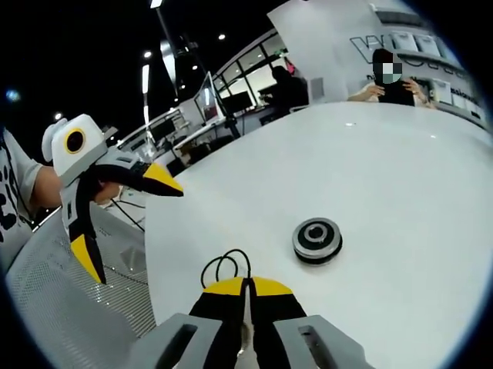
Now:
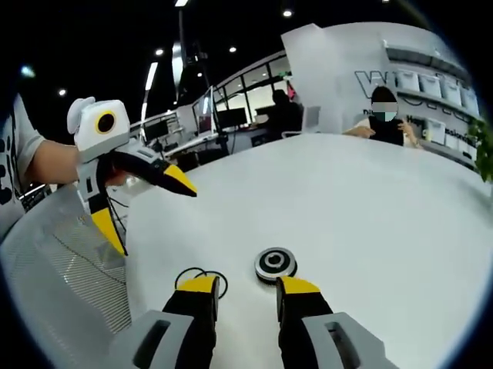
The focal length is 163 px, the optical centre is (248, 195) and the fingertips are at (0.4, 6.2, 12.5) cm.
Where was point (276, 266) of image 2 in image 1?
[318, 240]
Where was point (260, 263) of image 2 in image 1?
[299, 238]
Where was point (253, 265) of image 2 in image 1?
[291, 241]
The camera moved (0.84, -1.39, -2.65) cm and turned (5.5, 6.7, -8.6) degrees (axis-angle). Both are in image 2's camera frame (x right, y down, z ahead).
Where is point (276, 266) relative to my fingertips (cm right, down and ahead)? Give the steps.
Match in image 1: (318, 240)
Lens distortion: too large to triangulate
Depth by eye: about 14.7 cm
Right of the camera: about 2.7 cm
Down from the camera: about 6.9 cm
From the fingertips = (right, down, depth) - fingertips = (2.7, 6.9, 14.7) - (0.4, 6.2, 12.5) = (2.3, 0.7, 2.2) cm
If I closed now, would that point be between the fingertips? no
